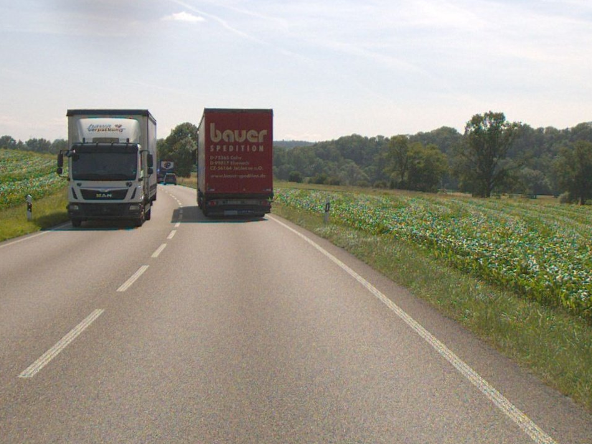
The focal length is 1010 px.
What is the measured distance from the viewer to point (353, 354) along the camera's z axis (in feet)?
29.4

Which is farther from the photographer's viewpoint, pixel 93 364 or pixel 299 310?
pixel 299 310

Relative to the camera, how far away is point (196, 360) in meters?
8.52

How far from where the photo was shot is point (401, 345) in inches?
372

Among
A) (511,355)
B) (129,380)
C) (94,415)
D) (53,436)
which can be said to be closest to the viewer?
(53,436)

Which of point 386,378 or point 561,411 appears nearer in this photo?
point 561,411

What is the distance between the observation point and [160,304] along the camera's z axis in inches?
483

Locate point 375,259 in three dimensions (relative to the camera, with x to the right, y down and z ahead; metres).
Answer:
(1.46, 0.65, 18.47)

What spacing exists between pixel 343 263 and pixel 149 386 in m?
11.0

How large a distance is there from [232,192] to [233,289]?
22608 millimetres

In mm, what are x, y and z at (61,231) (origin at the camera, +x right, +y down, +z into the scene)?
(-6662, 262, 28489)

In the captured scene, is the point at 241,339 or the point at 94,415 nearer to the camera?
the point at 94,415

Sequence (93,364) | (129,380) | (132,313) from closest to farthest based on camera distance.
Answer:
(129,380)
(93,364)
(132,313)

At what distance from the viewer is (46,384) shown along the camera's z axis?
24.7ft

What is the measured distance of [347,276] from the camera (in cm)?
1601

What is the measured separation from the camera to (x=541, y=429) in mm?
6322

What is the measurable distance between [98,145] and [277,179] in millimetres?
6914

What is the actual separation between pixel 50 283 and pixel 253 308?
4.20 meters

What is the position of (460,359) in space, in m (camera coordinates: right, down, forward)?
(1.41, 1.13, 8.71)

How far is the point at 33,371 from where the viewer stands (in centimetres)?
810

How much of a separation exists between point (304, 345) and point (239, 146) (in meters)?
27.3

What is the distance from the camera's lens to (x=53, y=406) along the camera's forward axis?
6822 mm

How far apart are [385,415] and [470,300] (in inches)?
216
